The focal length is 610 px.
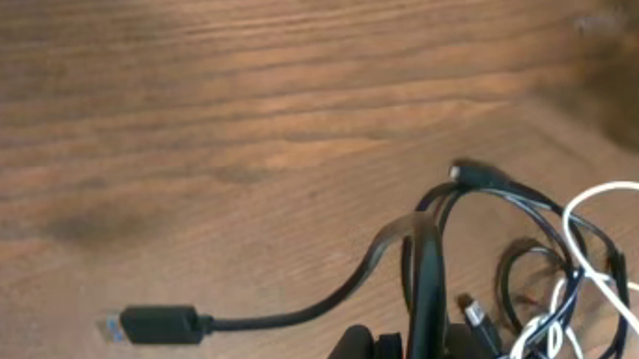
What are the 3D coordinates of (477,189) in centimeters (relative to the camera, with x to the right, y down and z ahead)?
(10.3, 0.7, 38.4)

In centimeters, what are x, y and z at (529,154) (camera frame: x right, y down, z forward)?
(14.7, -1.7, 40.9)

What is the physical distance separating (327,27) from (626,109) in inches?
10.08

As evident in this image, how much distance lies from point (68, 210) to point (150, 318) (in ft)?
0.209

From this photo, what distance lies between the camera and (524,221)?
1.294 ft

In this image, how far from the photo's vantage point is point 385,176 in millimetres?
366

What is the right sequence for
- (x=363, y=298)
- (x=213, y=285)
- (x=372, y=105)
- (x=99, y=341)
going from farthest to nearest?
(x=372, y=105), (x=363, y=298), (x=213, y=285), (x=99, y=341)

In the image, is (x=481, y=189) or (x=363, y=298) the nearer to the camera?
(x=363, y=298)

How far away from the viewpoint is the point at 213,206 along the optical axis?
327 millimetres

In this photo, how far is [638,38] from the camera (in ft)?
1.572

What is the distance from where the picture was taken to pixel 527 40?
17.03 inches

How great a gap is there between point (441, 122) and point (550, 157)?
0.298 feet

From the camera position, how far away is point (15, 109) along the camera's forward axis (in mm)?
306

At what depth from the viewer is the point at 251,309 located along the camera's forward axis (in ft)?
1.057

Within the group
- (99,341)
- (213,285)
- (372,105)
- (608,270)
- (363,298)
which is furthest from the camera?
(608,270)

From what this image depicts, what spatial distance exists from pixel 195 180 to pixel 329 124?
84 millimetres

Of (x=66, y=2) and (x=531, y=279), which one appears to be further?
(x=531, y=279)

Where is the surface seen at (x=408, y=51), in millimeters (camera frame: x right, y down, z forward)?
(59, -84, 392)

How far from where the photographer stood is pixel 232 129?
13.38 inches

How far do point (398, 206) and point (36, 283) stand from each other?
0.189m

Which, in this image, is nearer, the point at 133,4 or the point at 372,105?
the point at 133,4

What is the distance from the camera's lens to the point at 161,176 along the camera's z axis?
0.322 metres

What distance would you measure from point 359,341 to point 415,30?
1.112 ft
